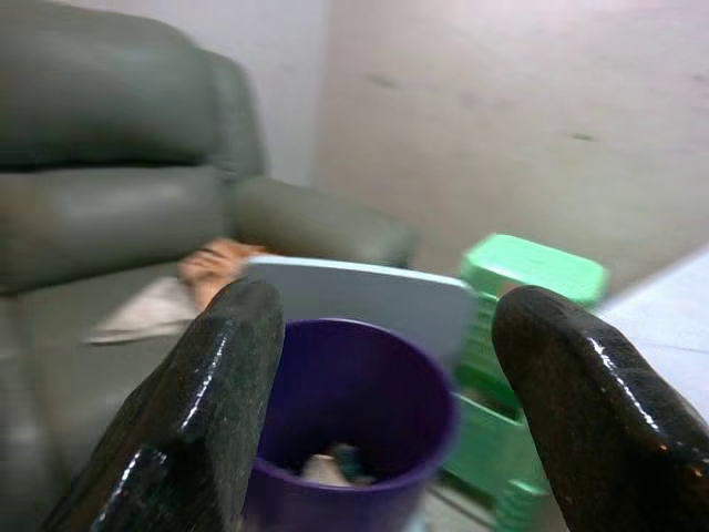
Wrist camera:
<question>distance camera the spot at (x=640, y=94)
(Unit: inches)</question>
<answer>The z-distance from the camera to the spot at (x=640, y=94) is 37.1 in.</answer>
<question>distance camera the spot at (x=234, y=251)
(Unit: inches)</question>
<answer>The z-distance from the camera to the spot at (x=234, y=251) is 41.9 in.</answer>
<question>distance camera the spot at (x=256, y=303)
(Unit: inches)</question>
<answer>The z-distance from the camera to the spot at (x=256, y=303) is 3.3 in.</answer>
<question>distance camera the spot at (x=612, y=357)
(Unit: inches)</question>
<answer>The z-distance from the camera to the spot at (x=612, y=357) is 2.7 in.</answer>
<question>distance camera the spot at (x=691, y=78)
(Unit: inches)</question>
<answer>The z-distance from the camera to the spot at (x=691, y=78) is 34.7 in.</answer>
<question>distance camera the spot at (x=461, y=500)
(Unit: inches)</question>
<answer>The z-distance from the camera to the spot at (x=461, y=500) is 40.8 in.</answer>
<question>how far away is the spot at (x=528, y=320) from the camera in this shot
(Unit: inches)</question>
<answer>Along the camera's viewing axis, the spot at (x=528, y=320) is 3.4 in out.</answer>
